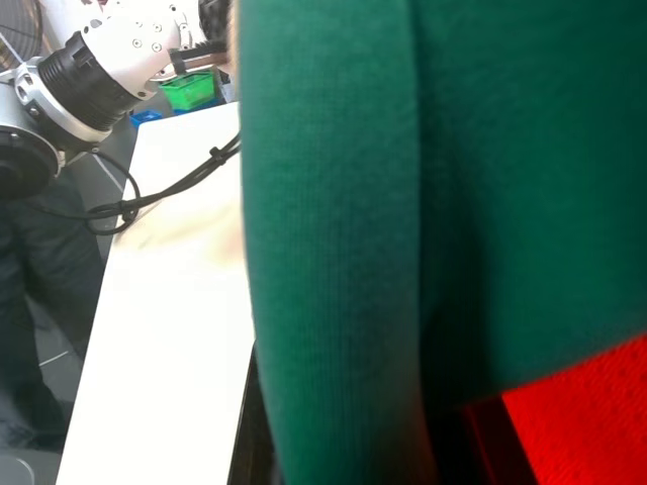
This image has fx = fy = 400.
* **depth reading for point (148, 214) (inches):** 16.1
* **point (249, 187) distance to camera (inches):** 2.2
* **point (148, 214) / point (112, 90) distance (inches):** 6.6
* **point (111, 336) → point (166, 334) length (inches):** 1.7
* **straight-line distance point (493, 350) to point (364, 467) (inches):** 1.1
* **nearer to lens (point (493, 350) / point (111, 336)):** point (493, 350)
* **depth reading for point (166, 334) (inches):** 11.5
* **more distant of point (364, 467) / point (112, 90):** point (112, 90)
